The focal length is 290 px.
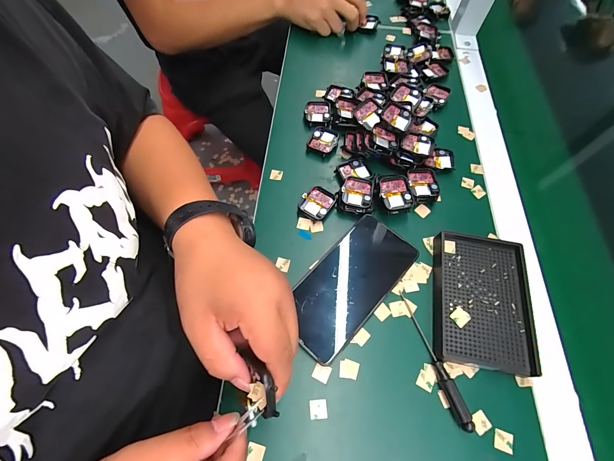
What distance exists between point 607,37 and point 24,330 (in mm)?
1808

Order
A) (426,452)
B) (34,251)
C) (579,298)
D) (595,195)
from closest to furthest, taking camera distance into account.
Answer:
(34,251) < (426,452) < (595,195) < (579,298)

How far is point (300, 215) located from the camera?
0.364 metres

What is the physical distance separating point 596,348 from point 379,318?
1.035 metres

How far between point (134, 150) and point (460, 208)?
1.288 feet

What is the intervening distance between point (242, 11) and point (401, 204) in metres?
0.455

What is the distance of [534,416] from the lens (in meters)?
0.275

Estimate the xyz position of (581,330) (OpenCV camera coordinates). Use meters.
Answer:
(0.876, 0.319, 0.941)

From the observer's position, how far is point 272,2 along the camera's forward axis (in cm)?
50.4

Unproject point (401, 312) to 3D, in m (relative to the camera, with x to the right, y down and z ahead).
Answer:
(0.101, 0.087, 0.316)

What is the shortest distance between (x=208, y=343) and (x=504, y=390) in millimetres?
282

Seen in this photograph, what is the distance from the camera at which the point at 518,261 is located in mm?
329

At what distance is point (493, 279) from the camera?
318 millimetres

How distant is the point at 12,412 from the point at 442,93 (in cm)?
56.5

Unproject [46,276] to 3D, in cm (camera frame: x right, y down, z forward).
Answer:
(-15.8, 2.8, 17.8)

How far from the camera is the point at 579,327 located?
94.2cm

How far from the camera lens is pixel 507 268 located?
324 millimetres

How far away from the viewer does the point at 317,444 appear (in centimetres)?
26.2

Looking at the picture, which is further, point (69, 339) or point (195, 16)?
point (195, 16)

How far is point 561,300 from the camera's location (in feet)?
3.220

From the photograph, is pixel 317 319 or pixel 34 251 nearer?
pixel 34 251

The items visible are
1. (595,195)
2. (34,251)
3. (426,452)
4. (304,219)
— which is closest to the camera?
(34,251)
